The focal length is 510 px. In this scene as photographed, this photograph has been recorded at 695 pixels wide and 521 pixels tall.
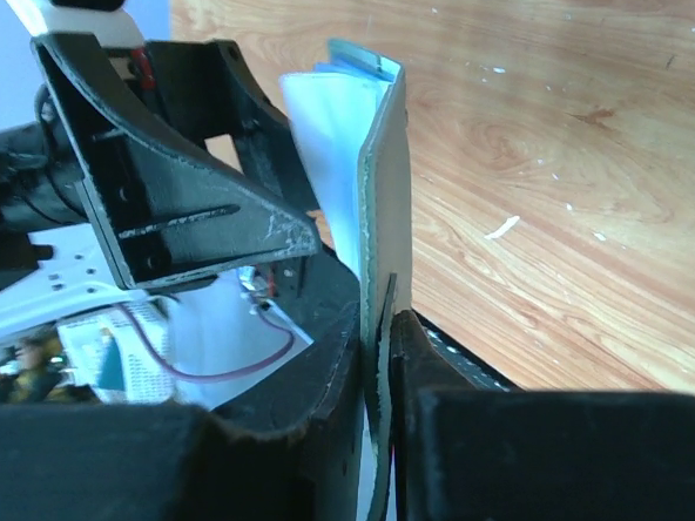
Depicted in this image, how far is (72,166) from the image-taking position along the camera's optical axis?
25.1 centimetres

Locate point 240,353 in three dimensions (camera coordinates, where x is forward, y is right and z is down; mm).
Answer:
(771, -157, 139)

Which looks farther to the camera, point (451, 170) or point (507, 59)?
point (451, 170)

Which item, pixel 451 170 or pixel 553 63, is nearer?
pixel 553 63

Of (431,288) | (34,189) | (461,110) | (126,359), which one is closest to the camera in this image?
(34,189)

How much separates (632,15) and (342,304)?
1.193ft

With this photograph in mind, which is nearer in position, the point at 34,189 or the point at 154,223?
the point at 154,223

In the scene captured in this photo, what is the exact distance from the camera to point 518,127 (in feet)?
1.046

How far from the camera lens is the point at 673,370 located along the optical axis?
0.911ft

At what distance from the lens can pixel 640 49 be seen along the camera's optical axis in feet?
0.822

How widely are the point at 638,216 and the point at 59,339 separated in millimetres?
1376

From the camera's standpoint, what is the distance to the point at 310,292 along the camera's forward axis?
56.7 centimetres

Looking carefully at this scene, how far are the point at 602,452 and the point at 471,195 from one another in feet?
1.136

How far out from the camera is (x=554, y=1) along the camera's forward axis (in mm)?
279

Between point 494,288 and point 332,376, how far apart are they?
295 millimetres

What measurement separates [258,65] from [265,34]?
35mm

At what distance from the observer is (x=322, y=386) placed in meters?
0.089

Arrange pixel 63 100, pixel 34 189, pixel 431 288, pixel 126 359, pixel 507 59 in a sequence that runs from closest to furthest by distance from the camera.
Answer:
pixel 63 100
pixel 34 189
pixel 507 59
pixel 431 288
pixel 126 359

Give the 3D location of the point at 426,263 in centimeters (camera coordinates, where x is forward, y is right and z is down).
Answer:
(41.8, 6.7, 0.2)

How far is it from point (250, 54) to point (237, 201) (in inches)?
15.80

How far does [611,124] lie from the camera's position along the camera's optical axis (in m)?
0.272

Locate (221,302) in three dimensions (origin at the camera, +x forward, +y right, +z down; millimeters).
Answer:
(773, -185, 62)

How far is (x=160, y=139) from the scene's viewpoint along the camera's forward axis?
0.644 ft
